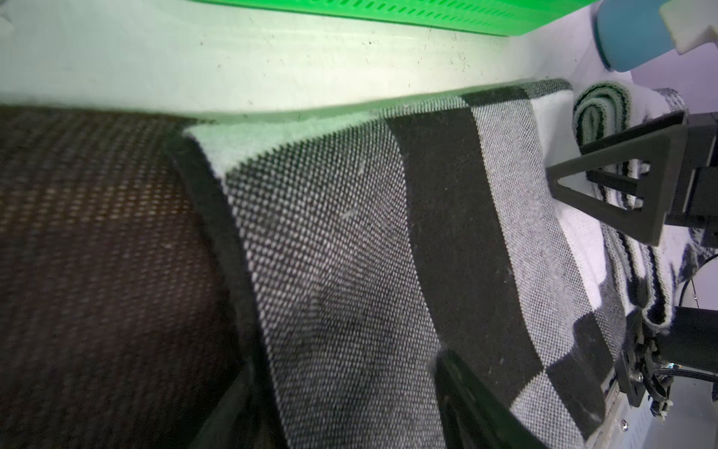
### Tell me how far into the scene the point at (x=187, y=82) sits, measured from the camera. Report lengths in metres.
It's 0.10 m away.

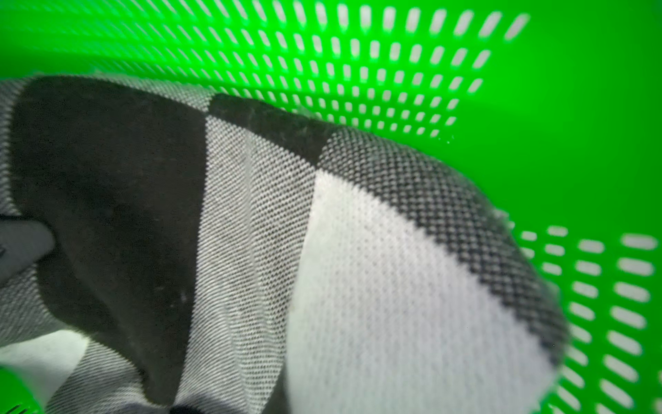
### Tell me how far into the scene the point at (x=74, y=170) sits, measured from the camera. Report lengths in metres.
It's 0.11 m away.

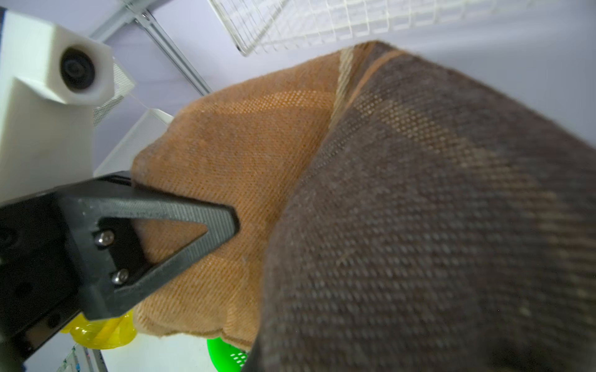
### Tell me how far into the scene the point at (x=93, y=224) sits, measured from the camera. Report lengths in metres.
It's 0.10 m away.

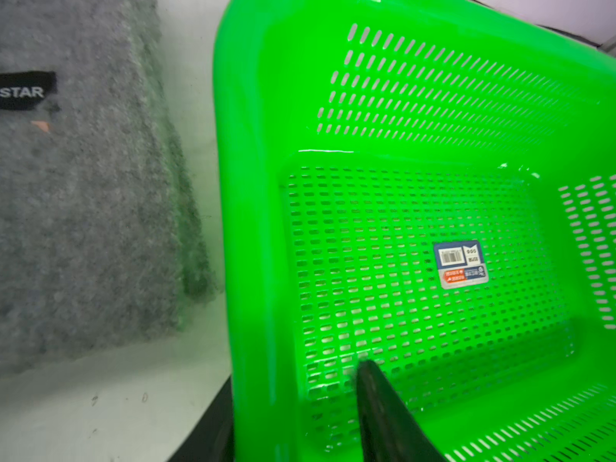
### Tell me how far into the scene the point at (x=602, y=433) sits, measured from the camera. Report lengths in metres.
It's 0.17 m away.

